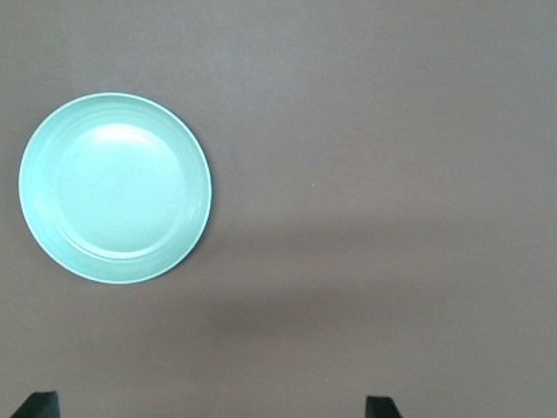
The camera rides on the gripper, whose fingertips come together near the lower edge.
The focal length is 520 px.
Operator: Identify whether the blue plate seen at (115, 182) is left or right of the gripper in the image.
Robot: left
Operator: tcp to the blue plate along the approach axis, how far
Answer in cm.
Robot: 39.8 cm
